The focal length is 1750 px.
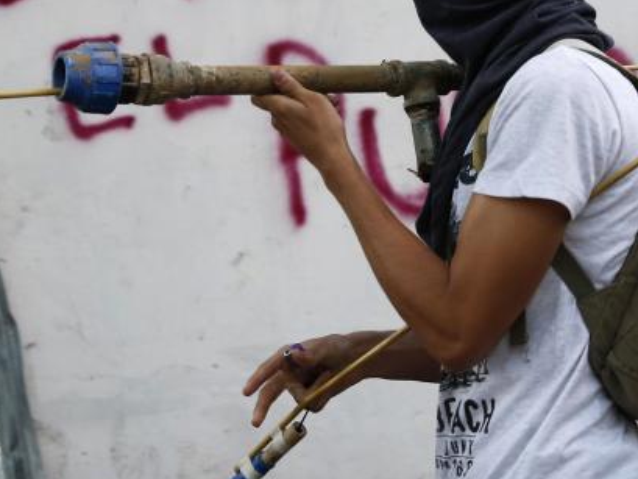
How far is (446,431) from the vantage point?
7.23 ft

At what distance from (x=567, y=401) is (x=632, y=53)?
2.51 m

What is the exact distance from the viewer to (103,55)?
2003mm

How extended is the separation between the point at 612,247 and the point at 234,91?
0.49 meters

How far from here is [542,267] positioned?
2027 mm

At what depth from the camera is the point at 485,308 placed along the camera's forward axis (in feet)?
6.60

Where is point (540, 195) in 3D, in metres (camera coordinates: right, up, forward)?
(0.25, 0.05, 1.97)

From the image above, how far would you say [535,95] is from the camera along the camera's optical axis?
6.59ft

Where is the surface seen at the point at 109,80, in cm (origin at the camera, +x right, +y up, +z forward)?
(-23, 18, 200)

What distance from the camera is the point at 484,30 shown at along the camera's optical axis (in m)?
2.18

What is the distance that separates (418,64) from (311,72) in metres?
0.22

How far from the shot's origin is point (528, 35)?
7.04ft

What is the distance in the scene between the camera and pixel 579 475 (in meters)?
2.07

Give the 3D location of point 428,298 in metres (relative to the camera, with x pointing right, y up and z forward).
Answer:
(0.13, -0.07, 2.05)

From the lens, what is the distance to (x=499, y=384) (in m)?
2.12

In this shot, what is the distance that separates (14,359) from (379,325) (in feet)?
2.91

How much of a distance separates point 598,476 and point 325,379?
18.7 inches
